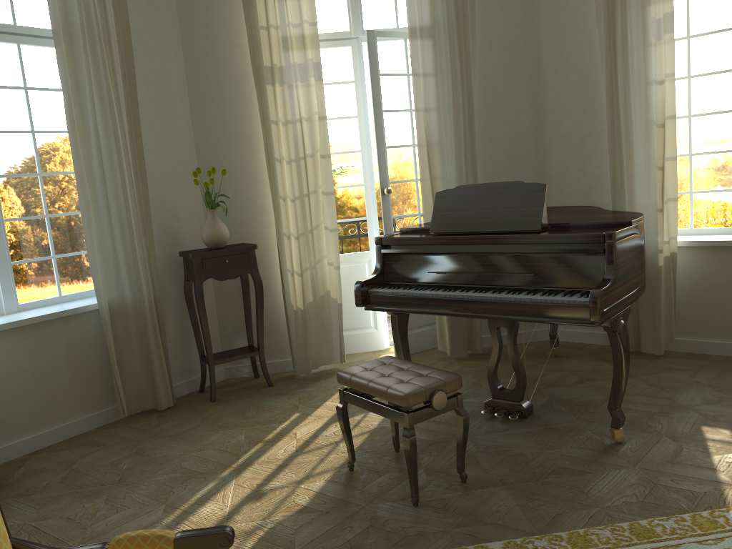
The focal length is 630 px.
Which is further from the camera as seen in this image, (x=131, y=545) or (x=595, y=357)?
(x=595, y=357)

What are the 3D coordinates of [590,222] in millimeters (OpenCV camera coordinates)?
(1222, -283, 3456)

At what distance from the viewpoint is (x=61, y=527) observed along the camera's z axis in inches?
121

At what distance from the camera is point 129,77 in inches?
172

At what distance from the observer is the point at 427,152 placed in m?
4.95

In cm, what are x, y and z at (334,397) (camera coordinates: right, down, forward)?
(-23, 89, 456)

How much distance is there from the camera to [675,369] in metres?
4.49

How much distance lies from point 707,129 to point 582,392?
227cm

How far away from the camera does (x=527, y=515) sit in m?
2.80

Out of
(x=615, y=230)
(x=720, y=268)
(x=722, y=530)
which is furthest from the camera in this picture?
(x=720, y=268)

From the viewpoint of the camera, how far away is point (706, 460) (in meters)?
3.14

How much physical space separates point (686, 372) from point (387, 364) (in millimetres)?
2383

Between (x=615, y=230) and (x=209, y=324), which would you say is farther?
(x=209, y=324)

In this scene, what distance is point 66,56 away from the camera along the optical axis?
4.09 metres

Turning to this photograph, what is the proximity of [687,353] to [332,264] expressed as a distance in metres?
2.81

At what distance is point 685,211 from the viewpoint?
16.3ft

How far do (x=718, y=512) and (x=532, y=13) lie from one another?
398cm

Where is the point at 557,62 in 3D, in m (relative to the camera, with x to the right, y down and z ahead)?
(1.53, -1.70, 5.08)

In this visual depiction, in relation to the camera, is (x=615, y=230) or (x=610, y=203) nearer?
(x=615, y=230)

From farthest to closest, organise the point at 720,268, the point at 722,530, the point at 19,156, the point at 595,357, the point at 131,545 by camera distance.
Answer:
the point at 595,357 > the point at 720,268 > the point at 19,156 > the point at 722,530 > the point at 131,545

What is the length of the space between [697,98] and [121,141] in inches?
166

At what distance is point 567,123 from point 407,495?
3.39 meters

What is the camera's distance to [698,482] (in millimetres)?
2936
